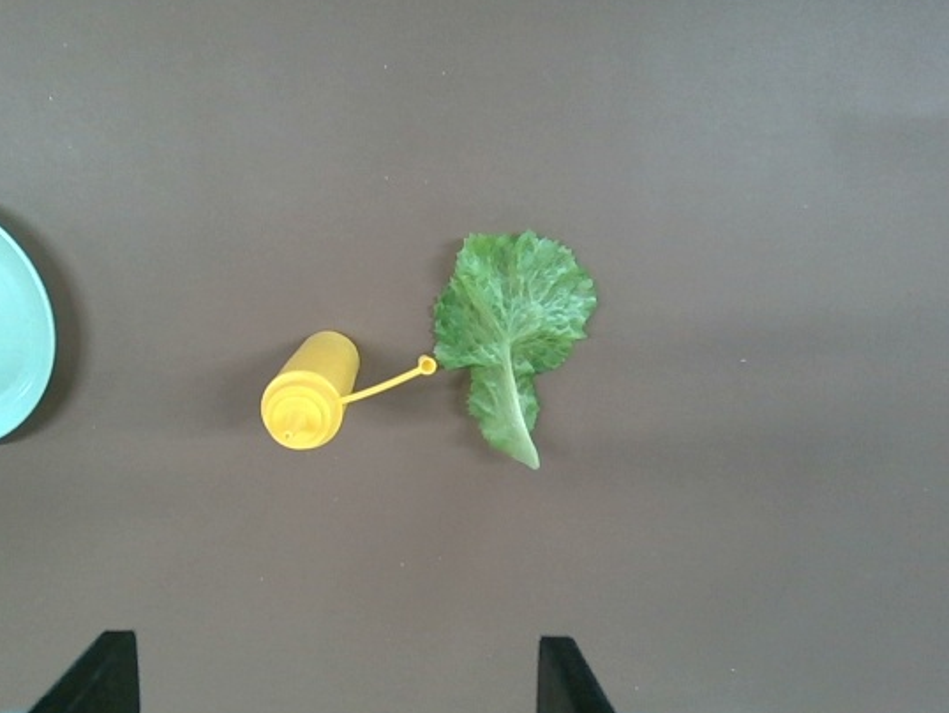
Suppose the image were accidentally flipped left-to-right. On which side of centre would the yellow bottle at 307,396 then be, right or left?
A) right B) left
A

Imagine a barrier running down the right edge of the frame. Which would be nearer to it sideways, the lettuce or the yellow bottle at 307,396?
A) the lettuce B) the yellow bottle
A

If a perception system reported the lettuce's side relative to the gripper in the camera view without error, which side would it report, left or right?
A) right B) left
A

